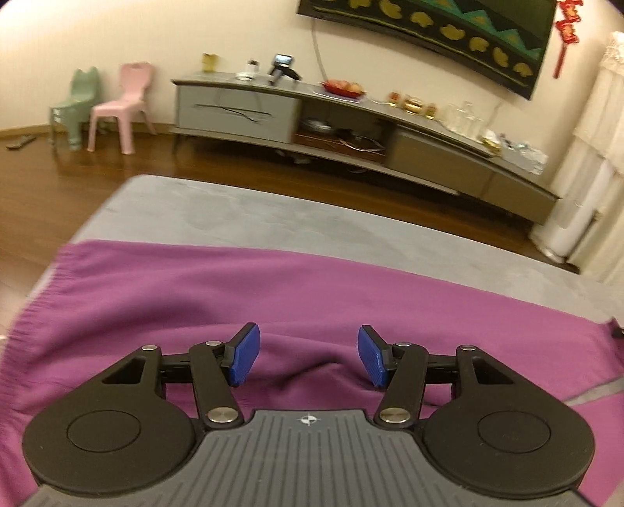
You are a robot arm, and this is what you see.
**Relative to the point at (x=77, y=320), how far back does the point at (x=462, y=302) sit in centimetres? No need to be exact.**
It's 14 cm deeper.

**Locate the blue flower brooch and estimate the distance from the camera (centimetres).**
This photo doesn't show any blue flower brooch.

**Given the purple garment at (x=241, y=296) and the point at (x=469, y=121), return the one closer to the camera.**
Closer: the purple garment at (x=241, y=296)

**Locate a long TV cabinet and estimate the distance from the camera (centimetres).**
(x=351, y=125), 145 cm

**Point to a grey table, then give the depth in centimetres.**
(x=272, y=210), 40 cm

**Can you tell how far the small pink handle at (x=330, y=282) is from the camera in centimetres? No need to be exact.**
This image doesn't seem to have a small pink handle in it.

